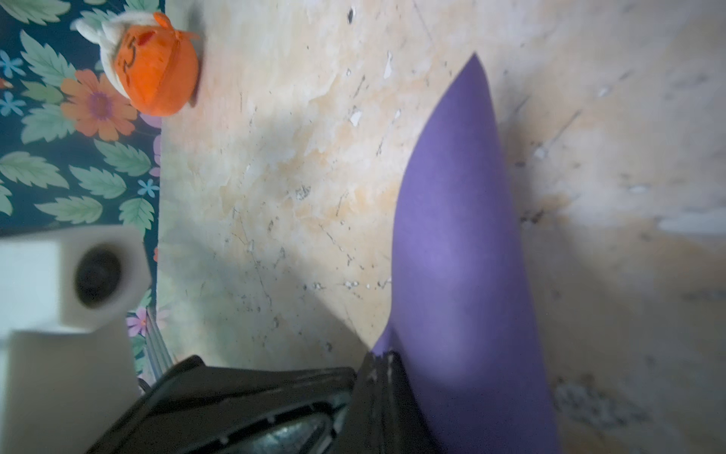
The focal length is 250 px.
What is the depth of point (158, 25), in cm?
26.0
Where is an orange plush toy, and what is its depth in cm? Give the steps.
Pixel: (149, 62)
Edges: (108, 78), (180, 31)
Size in the image = √((180 - 108)² + (78 - 31)²) = 86 px
True size ≈ 9.1 cm
Distance from the camera = focal length × true size / size in the image = 250 × 9.1 / 86 = 26.5 cm
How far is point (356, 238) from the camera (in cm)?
11.8
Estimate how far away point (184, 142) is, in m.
0.329
